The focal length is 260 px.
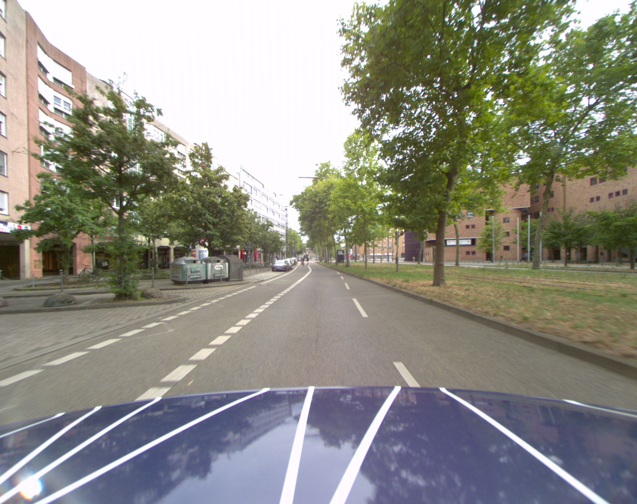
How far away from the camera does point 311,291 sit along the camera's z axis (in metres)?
13.7

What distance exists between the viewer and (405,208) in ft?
39.6

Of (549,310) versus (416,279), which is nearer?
(549,310)

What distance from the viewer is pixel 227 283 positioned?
16691 mm

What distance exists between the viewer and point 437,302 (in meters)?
8.44

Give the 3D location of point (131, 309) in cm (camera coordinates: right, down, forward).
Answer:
(-642, 197, 850)

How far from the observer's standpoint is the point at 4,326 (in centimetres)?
656

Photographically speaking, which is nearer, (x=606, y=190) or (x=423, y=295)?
(x=423, y=295)

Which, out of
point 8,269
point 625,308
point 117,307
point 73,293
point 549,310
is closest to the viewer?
point 549,310

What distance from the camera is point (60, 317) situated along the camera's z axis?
24.9ft

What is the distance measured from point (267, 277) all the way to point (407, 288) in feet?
47.5

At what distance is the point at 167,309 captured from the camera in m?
8.83

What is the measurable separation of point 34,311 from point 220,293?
644 centimetres

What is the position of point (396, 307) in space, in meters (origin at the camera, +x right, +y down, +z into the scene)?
(2.63, 1.89, 8.65)

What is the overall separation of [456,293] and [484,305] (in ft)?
8.18

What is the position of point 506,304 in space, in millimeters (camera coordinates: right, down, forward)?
(5663, 1604, 7833)

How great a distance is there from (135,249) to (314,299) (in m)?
6.97

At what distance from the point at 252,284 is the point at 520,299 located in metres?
14.0

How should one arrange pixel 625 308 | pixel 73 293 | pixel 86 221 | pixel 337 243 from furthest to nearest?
pixel 337 243 > pixel 86 221 > pixel 73 293 > pixel 625 308

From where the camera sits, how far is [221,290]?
14240 mm

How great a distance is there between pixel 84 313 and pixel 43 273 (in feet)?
65.4

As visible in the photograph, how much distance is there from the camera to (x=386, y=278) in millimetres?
16991
